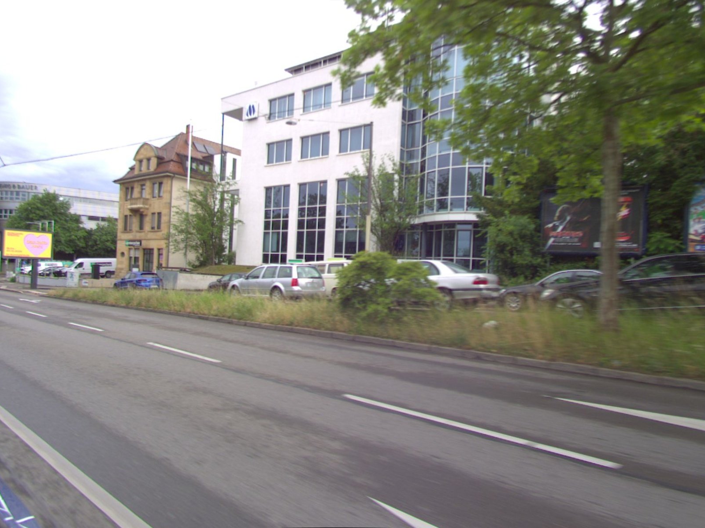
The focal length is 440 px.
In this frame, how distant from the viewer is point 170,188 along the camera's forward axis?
4401 cm

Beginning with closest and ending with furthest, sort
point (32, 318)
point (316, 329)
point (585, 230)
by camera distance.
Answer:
1. point (316, 329)
2. point (32, 318)
3. point (585, 230)

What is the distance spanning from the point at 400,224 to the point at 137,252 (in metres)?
34.6

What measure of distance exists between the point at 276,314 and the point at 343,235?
17.4 metres

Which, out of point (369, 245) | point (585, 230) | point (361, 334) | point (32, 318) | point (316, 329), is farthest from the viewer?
point (369, 245)

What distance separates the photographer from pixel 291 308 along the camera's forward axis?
12340 mm

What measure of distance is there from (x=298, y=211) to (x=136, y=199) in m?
24.4

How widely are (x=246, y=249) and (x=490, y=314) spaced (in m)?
28.6

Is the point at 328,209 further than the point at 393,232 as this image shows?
Yes

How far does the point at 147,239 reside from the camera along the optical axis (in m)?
45.7

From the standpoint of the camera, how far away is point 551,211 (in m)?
19.1

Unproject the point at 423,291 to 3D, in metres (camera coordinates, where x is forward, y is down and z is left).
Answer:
(9.62, 0.59, -1.54)

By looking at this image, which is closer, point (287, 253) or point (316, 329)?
point (316, 329)

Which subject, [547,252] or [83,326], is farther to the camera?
[547,252]

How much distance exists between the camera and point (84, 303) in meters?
23.2

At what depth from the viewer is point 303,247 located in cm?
3201

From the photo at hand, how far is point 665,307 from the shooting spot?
279 inches

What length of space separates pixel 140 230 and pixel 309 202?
23638 mm

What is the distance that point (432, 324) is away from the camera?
9670 millimetres

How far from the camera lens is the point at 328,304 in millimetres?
12114

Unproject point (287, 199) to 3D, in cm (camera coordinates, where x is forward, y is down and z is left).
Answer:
(3743, -536, 557)

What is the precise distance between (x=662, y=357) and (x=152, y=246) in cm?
4604

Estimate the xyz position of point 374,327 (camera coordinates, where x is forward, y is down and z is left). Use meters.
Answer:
(10.31, 1.44, -0.51)
